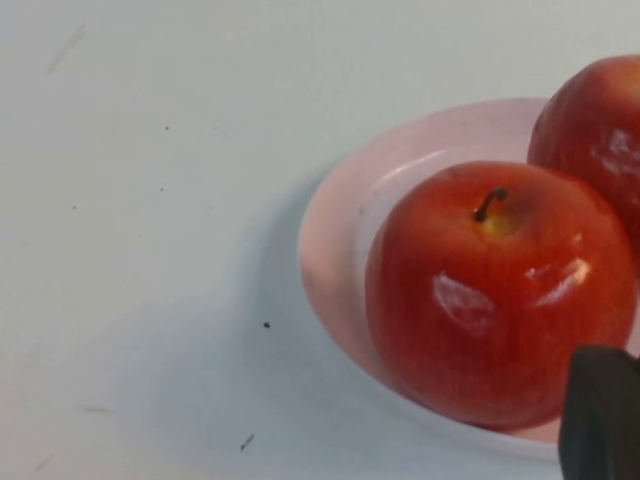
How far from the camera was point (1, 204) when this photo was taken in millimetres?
364

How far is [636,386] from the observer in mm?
94

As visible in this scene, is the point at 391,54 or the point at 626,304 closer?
the point at 626,304

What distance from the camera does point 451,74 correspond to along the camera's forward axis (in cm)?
41.2

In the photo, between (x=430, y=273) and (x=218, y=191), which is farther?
(x=218, y=191)

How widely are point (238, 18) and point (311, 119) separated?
0.13 meters

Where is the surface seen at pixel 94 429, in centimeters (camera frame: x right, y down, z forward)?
(-7.7, 6.5, 26.2)

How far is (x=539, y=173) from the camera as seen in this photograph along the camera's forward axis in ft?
0.75

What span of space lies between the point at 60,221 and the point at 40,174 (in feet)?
0.14

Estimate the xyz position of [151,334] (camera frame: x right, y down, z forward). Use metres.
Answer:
(-0.064, 0.036, 0.292)

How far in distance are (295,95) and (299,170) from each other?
2.66 inches

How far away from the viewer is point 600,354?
106mm

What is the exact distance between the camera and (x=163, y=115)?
409 millimetres

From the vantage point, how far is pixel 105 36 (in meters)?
0.49

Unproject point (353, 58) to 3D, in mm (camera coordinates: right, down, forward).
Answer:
(19, -105, 437)

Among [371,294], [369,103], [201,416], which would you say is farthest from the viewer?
[369,103]

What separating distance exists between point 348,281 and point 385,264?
7.7 centimetres

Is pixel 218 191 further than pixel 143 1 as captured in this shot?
No

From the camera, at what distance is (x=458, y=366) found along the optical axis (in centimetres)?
20.4

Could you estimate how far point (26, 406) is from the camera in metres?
0.27

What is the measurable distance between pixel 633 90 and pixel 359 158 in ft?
0.41

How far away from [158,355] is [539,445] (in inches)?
5.50

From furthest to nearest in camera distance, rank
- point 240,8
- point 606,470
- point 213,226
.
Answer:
1. point 240,8
2. point 213,226
3. point 606,470
